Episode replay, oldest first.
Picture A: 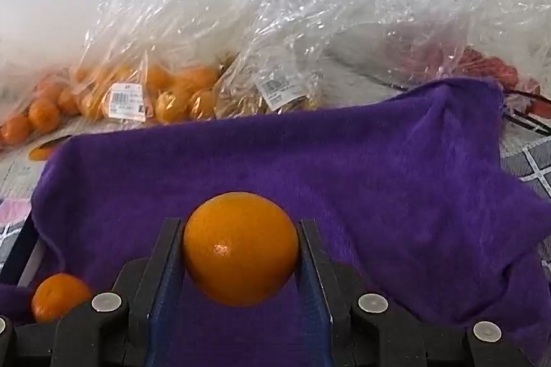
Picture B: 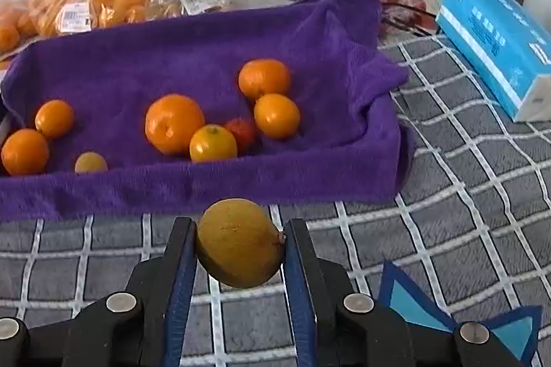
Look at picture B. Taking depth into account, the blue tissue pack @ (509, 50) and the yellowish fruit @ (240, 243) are 29.5 centimeters apart.
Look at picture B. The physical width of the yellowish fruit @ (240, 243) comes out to 2.3 centimeters.
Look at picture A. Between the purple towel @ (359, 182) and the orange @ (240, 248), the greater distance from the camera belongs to the purple towel.
